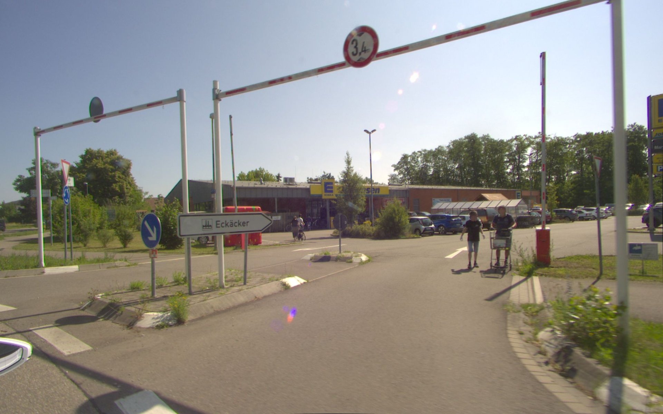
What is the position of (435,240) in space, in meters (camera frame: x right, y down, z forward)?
(6.43, 1.65, 20.95)

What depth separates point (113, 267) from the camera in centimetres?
1022

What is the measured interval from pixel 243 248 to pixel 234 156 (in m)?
4.07

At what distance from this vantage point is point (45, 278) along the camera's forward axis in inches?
333

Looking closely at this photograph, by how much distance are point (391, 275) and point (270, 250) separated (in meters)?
8.22

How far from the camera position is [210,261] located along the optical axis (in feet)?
38.8

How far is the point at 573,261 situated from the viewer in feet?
34.4

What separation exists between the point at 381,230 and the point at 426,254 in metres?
12.0

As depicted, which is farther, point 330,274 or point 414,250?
point 414,250

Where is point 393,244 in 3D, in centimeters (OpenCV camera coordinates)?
(348, 168, 1919)

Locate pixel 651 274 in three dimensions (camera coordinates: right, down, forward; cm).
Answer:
(818, 150, 869)

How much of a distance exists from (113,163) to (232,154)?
45.6 metres

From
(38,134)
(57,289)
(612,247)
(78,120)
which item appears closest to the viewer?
(57,289)

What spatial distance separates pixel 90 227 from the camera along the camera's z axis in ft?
63.6

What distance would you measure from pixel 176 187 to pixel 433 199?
4373 centimetres

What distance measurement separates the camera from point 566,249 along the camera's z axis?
556 inches

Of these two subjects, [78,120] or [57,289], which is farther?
[78,120]

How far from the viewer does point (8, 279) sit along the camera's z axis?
839 cm

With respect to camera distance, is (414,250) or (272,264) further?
(414,250)

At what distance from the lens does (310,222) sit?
119 ft

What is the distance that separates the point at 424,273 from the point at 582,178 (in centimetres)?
9067

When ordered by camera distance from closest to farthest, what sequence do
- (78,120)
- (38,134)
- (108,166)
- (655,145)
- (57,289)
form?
(57,289) < (78,120) < (38,134) < (655,145) < (108,166)

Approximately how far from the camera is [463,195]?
6299 centimetres
